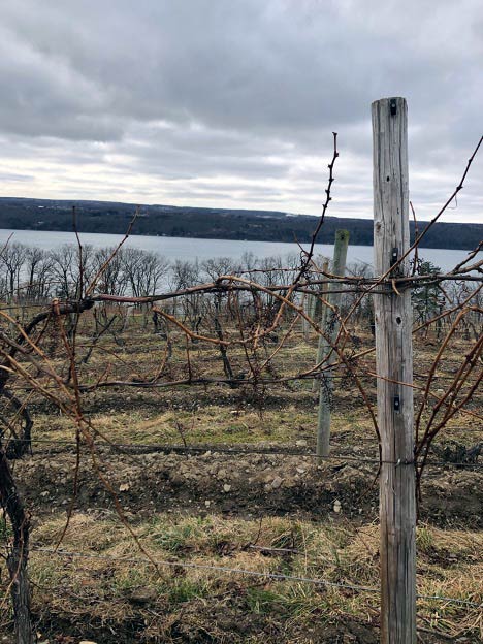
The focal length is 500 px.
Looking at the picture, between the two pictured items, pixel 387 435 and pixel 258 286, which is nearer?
pixel 258 286

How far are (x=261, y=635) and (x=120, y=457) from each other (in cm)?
336

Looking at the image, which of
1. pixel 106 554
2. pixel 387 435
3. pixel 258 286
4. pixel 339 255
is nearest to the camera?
pixel 258 286

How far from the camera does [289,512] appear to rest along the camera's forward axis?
4.92m

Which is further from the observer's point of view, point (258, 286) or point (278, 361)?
point (278, 361)

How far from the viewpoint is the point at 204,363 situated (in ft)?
41.0

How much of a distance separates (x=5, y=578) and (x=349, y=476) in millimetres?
3336

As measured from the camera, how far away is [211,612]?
3.32m

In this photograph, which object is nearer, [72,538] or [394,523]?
[394,523]

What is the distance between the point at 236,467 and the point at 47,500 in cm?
203

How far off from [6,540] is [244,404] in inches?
247

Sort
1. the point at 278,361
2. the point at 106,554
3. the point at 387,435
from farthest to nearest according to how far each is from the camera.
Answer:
the point at 278,361
the point at 106,554
the point at 387,435

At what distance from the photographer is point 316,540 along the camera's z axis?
423cm

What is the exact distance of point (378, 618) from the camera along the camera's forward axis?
3268mm

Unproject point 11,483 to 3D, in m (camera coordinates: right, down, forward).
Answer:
(-1.25, 0.88, 2.71)

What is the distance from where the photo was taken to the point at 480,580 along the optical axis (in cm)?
366

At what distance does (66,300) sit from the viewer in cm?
207

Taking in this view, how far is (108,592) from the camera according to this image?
3486 mm

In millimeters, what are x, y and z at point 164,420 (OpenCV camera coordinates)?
(-1260, 1615, 8133)

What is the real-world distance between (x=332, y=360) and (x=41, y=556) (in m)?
4.12

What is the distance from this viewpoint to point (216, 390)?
966cm

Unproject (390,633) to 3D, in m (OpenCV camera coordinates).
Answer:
(0.66, 1.38, 2.21)

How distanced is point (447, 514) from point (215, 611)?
2616 mm
